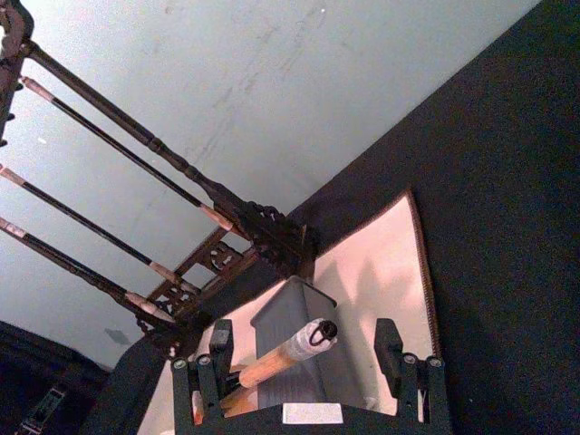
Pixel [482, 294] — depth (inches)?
8.2
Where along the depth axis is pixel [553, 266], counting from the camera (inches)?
7.3
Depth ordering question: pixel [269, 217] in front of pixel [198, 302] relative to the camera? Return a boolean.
True
